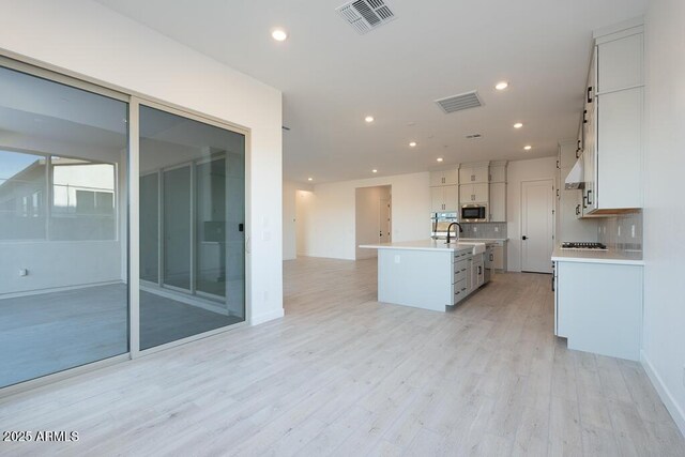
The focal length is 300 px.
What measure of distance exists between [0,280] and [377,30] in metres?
3.50

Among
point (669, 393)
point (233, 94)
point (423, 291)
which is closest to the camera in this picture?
point (669, 393)

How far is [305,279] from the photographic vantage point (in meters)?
6.88

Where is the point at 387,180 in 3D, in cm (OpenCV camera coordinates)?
(153, -162, 1027)

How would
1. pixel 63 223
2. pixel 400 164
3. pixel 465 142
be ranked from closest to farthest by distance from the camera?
pixel 63 223
pixel 465 142
pixel 400 164

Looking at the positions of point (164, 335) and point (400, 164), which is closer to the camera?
point (164, 335)

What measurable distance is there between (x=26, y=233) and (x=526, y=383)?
385 centimetres

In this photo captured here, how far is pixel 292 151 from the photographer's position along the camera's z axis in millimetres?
7074

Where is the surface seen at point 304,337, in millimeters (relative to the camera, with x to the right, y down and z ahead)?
(-407, 1171, 3268)

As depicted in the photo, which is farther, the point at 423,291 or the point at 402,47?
the point at 423,291

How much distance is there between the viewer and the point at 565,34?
9.30 feet

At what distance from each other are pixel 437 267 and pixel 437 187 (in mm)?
4775

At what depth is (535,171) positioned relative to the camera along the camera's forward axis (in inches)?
305

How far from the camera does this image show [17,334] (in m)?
2.19

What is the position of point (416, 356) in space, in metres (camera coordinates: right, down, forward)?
(0.68, 1.18, 2.79)

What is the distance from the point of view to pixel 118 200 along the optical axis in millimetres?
2699

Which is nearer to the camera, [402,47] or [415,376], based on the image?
[415,376]

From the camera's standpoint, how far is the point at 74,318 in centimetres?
248

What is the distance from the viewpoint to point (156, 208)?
292 cm

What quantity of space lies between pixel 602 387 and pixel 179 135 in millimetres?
4257

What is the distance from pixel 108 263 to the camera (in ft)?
8.68

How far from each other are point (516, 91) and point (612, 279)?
2.55 m

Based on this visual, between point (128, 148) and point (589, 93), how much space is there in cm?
469
